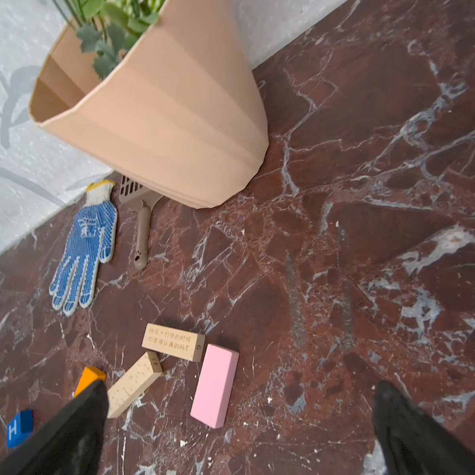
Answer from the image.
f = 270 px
What's the pink block at (219, 363)'s width?
3.2 cm
Can you measure the pink block at (219, 363) to the tan block at (179, 343)?
5.3 cm
